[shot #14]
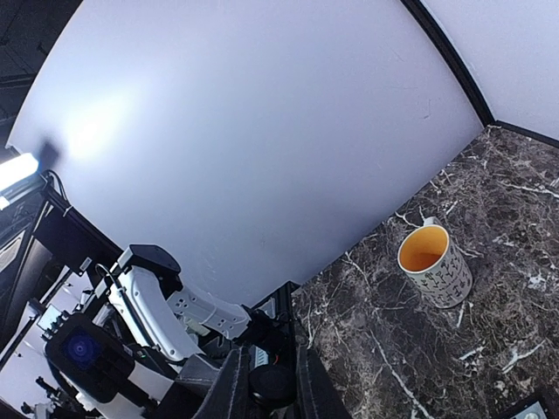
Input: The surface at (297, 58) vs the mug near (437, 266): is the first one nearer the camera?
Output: no
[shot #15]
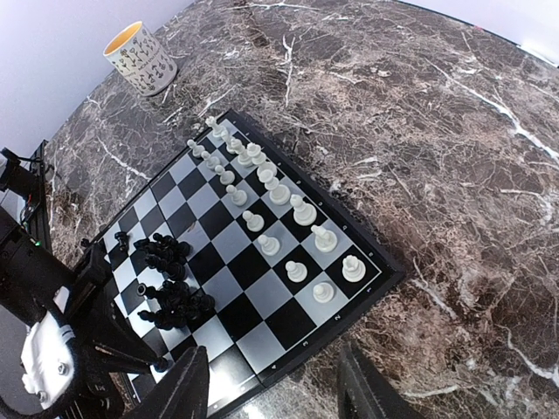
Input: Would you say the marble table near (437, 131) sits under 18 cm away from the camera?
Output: no
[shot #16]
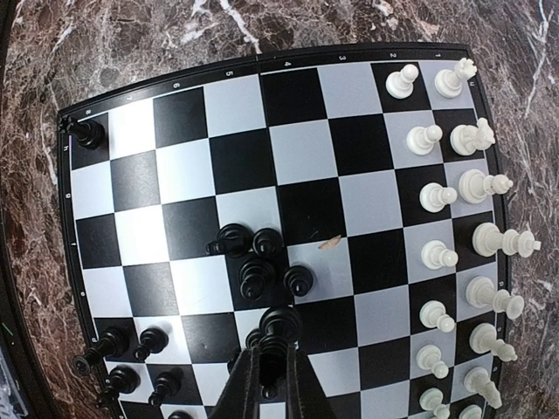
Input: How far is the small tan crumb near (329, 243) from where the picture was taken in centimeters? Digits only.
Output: 15.2
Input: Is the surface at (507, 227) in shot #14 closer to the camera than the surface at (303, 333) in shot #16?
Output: no
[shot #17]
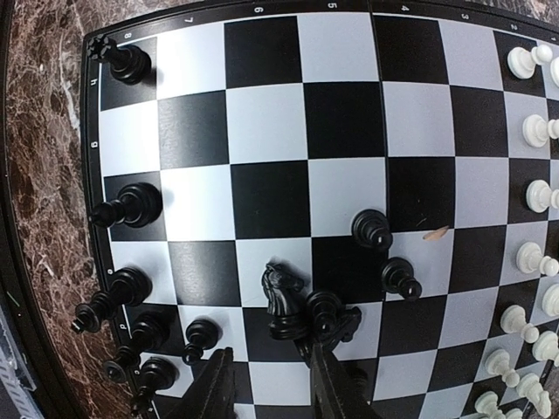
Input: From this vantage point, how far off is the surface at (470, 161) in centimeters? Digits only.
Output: 11.0
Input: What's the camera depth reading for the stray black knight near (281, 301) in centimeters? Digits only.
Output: 11.8
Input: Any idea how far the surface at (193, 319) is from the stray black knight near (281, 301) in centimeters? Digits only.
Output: 4.6
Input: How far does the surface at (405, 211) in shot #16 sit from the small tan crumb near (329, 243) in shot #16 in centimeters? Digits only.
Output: 4.5
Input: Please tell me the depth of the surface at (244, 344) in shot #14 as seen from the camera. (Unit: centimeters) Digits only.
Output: 58.5
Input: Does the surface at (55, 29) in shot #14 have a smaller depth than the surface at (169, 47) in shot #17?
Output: no
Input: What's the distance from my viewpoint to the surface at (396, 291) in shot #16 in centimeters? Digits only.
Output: 14.9
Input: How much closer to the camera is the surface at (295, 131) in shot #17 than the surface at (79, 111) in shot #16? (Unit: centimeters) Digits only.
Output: 4.5
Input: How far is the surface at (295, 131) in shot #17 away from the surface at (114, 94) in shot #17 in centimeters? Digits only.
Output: 8.6
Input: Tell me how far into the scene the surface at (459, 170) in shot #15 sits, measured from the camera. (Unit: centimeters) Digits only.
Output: 23.7
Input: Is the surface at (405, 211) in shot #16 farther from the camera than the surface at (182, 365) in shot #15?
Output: yes
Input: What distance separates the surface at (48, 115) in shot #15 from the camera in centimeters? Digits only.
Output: 65.8
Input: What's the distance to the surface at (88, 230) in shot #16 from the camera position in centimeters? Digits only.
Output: 15.9
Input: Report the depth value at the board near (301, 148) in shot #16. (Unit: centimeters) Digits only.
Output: 15.3
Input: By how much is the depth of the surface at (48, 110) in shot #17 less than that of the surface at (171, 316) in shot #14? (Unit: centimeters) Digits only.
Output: 19.7
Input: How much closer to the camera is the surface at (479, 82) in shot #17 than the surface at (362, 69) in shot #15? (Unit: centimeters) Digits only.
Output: 22.7
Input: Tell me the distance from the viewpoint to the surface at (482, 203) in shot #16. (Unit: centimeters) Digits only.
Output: 14.6
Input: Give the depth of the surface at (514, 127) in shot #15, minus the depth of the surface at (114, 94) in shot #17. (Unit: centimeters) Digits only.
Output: 10.8
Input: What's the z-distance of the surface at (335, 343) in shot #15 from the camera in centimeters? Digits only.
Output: 21.9
